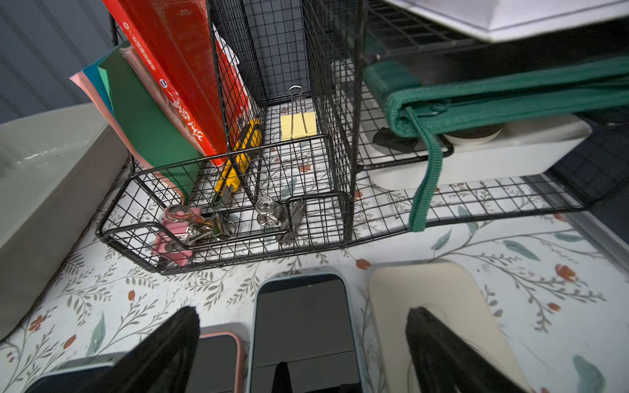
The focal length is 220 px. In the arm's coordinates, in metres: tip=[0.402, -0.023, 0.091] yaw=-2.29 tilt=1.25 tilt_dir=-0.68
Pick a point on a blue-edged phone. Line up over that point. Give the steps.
Blue-edged phone: at (302, 326)
Spot straight below the gripper: (321, 357)
Offset right in the image: about -0.012 m
Offset up in the image: about 0.017 m
Image right, in the arm's axes = (cos(yaw), sin(yaw)) = (cos(-2.29), sin(-2.29)) = (-0.659, -0.752)
Image up, in the arm's axes = (-sin(yaw), cos(yaw)) = (0.752, -0.659)
Move = offset right * image right + offset up * image up = -0.012 * (-0.659, -0.752) + 0.017 * (0.752, -0.659) = (0.021, -0.002) m
Target = tip + move = (0.402, -0.023) + (0.021, -0.002) = (0.423, -0.025) m
Distance to move = sqrt(0.021^2 + (-0.002)^2) = 0.021 m
Lined up before the move (within 0.02 m)? 0.021 >= 0.02, so no
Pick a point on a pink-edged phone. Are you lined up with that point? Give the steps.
Pink-edged phone: at (218, 360)
Spot straight below the gripper: (321, 357)
Offset right in the image: about -0.072 m
Offset up in the image: about -0.001 m
Image right, in the arm's axes = (cos(yaw), sin(yaw)) = (cos(-2.29), sin(-2.29)) = (-0.659, -0.752)
Image up, in the arm's axes = (-sin(yaw), cos(yaw)) = (0.752, -0.659)
Move = offset right * image right + offset up * image up = -0.072 * (-0.659, -0.752) + (-0.001) * (0.752, -0.659) = (0.047, 0.055) m
Target = tip + move = (0.402, -0.023) + (0.047, 0.055) = (0.449, 0.032) m
Distance to move = sqrt(0.047^2 + 0.055^2) = 0.072 m
Lined up (within 0.02 m)? 0.072 >= 0.02, so no
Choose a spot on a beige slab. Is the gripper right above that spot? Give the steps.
Beige slab: at (435, 292)
Spot straight below the gripper: (321, 357)
Offset right in the image: about 0.089 m
Offset up in the image: about 0.037 m
Image right, in the arm's axes = (cos(yaw), sin(yaw)) = (cos(-2.29), sin(-2.29)) = (-0.659, -0.752)
Image up, in the arm's axes = (-sin(yaw), cos(yaw)) = (0.752, -0.659)
Move = offset right * image right + offset up * image up = 0.089 * (-0.659, -0.752) + 0.037 * (0.752, -0.659) = (-0.031, -0.091) m
Target = tip + move = (0.402, -0.023) + (-0.031, -0.091) = (0.371, -0.114) m
Distance to move = sqrt((-0.031)^2 + (-0.091)^2) = 0.096 m
Lined up (within 0.02 m)? 0.096 >= 0.02, so no
